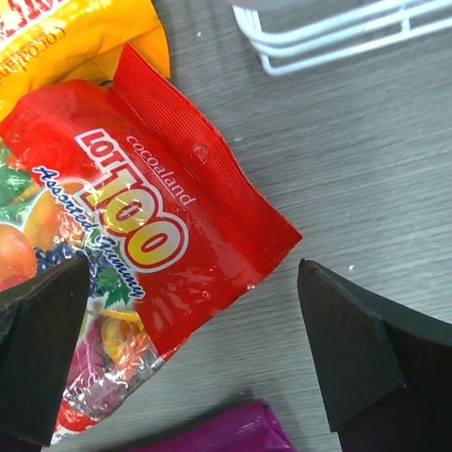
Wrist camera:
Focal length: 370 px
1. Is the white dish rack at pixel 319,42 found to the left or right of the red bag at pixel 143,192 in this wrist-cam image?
right
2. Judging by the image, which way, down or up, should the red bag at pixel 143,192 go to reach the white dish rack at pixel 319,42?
up
